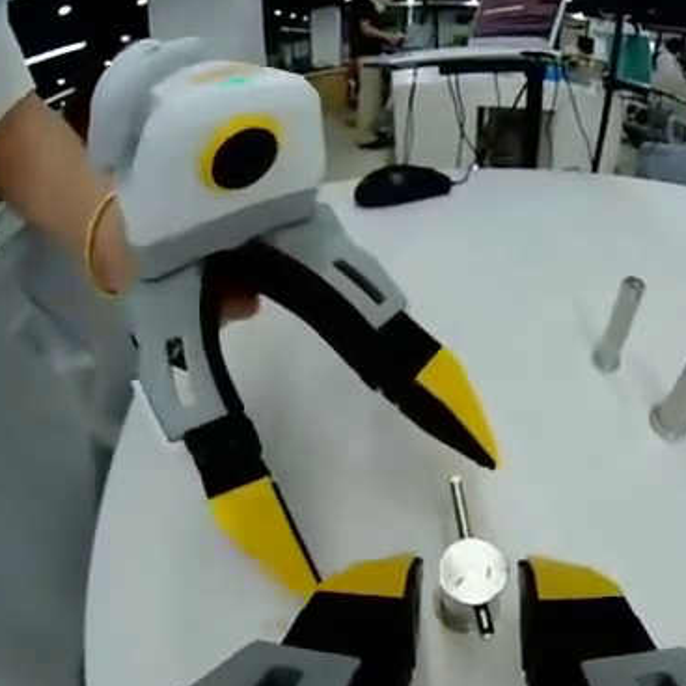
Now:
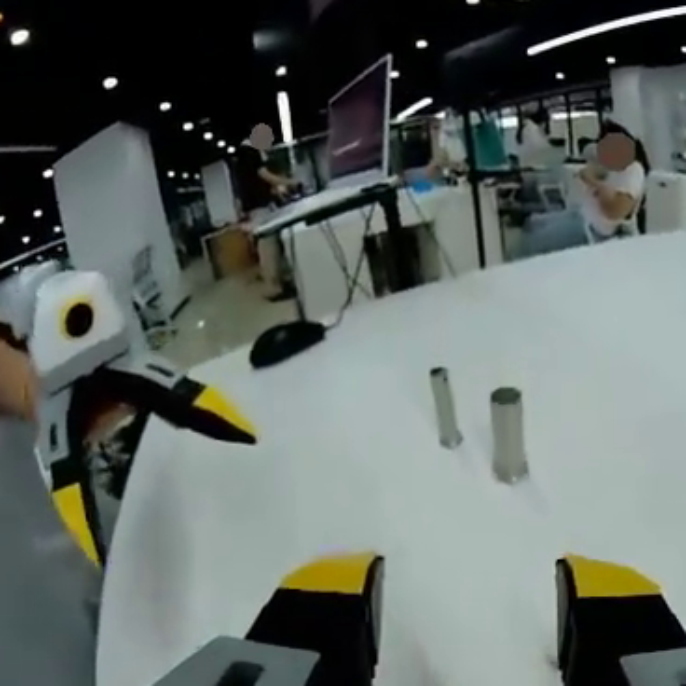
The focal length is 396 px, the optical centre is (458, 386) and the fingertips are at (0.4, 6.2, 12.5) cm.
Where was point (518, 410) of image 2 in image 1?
out of view
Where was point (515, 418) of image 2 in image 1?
out of view
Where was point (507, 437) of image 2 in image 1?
out of view
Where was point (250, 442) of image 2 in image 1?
[379, 301]
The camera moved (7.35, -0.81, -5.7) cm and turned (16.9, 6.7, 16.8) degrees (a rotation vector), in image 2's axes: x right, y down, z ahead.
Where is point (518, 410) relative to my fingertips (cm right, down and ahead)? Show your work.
In image 1: out of view, so can't triangulate
Depth by eye ≈ 23.4 cm
Right of the camera = (x − centre x) × depth / focal length = (518 − 458) × 23.4 / 396 = 3.5 cm
Down from the camera = (y − centre y) × depth / focal length = (410 − 386) × 23.4 / 396 = 1.4 cm
Offset = (right, down, depth) − fingertips = (3.5, 1.4, 23.4) − (0.4, 6.2, 12.5) = (3.1, -4.8, 10.9) cm
If I closed now, would that point be between the fingertips? no
